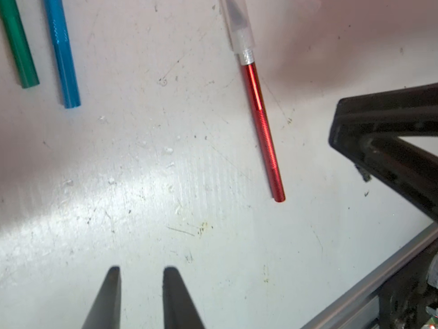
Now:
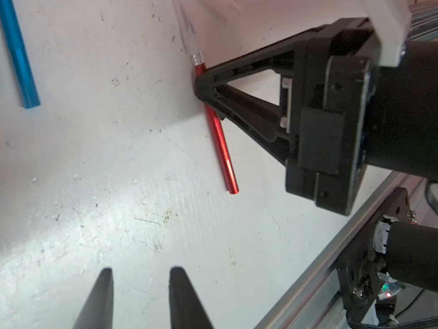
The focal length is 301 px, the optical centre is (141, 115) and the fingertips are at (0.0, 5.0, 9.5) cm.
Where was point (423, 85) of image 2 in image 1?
out of view
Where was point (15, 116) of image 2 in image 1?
[53, 115]
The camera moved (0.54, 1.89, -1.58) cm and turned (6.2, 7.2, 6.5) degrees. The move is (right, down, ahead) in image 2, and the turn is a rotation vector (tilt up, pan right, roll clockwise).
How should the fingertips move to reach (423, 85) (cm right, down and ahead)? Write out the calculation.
In image 1: out of view, so can't triangulate
Depth by eye ≈ 12.4 cm
Right of the camera = (x − centre x) × depth ÷ focal length = (423 − 141) × 12.4 ÷ 301 = 11.6 cm
Down from the camera = (y − centre y) × depth ÷ focal length = (85 − 115) × 12.4 ÷ 301 = -1.2 cm
Offset = (right, down, depth) − fingertips = (11.6, -1.2, 12.4) − (0.0, 5.0, 9.5) = (11.6, -6.2, 2.9) cm
Between the fingers? no
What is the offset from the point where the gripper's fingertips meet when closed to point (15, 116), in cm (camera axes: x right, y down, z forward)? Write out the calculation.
In image 1: (53, 115)
Lens distortion: small
With the camera's turn undone = (53, 115) rotated by (-6.2, -7.2, -6.5) degrees = (12, 161)
Disparity in y = 161 − 116 = 45 px
Pixels from centre = 161 − 115 = 46 px
Depth = (focal length × move down − pixels from centre × move ahead) ÷ disparity = (301 × 1.89 − 46 × (-1.58)) ÷ 45 = (568.89 − (-72.68)) ÷ 45 = 641.57 ÷ 45 = 14.3 cm
Right of the camera = (x − centre x) × depth ÷ focal length = (15 − 141) × 14.3 ÷ 301 = -6.0 cm
Down from the camera = (y − centre y) × depth ÷ focal length = (116 − 115) × 14.3 ÷ 301 = 0.0 cm
Offset = (right, down, depth) − fingertips = (-6.0, 0.0, 14.3) − (0.0, 5.0, 9.5) = (-6.0, -5.0, 4.8) cm
Between the fingers? no
